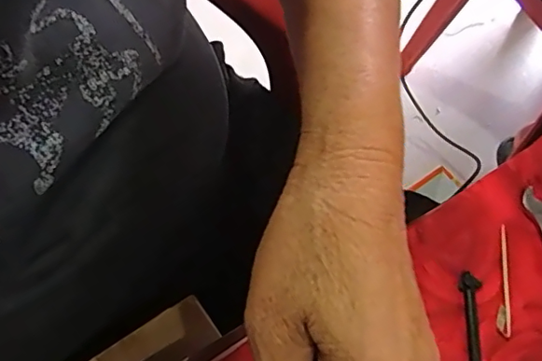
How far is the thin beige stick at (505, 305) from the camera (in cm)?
29.0
